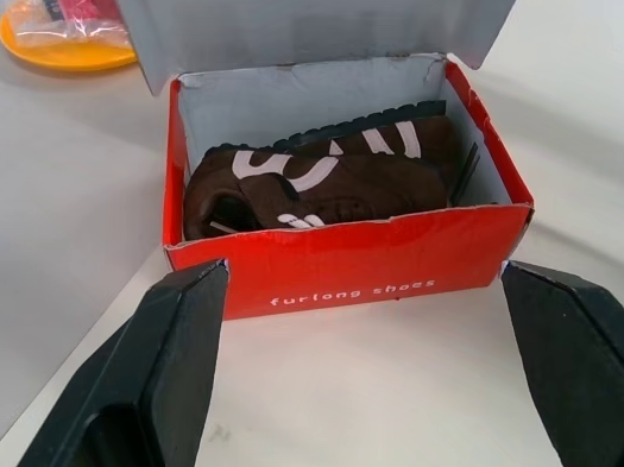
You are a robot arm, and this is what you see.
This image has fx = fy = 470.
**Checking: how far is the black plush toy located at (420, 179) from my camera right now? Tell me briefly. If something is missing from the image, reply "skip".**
skip

**How far is the shoes located at (317, 187) from where the picture was taken? Tell me briefly. If something is missing from the image, reply "skip".**
Its depth is about 286 mm.

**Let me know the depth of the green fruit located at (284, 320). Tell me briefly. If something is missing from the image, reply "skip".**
skip

